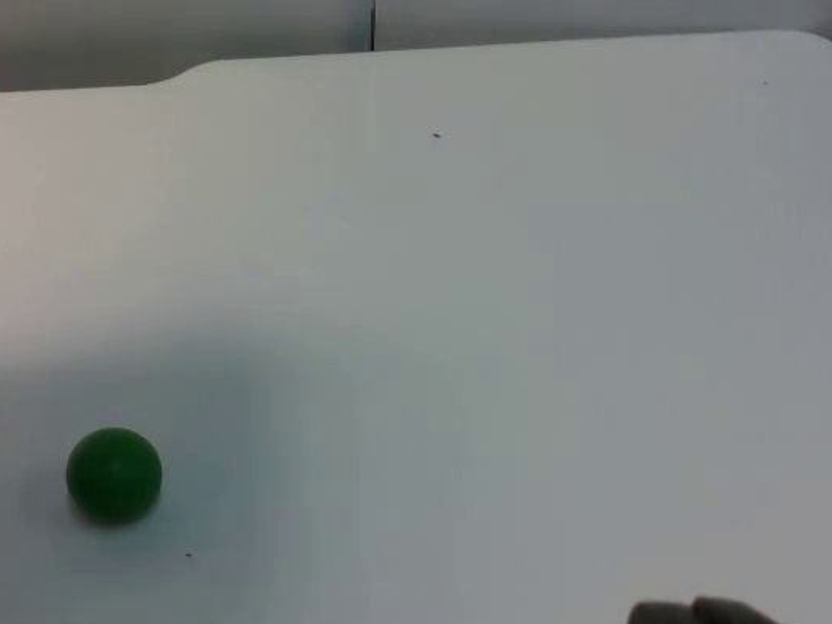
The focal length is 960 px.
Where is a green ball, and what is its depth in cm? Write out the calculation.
Location: (114, 468)
Edges: (113, 428), (113, 525)
Span in the image = 525 - 428 = 97 px
Real span ≈ 4.5 cm
Distance from the camera = focal length · real span / span in the image = 960 · 4.5 / 97 = 44.5 cm
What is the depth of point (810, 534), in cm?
46.0
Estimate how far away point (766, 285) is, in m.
0.574
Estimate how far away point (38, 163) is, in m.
0.661
